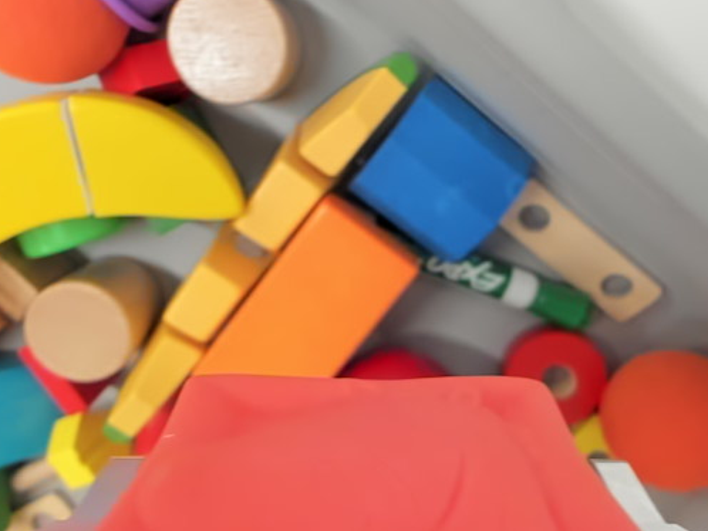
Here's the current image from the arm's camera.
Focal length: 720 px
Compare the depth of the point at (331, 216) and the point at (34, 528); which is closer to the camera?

The point at (331, 216) is closer to the camera.

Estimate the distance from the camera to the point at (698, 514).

Its depth is about 32.2 cm.

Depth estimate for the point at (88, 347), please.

Around 29.8 cm.

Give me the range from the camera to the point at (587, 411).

The camera is 32.0 cm from the point at (587, 411).

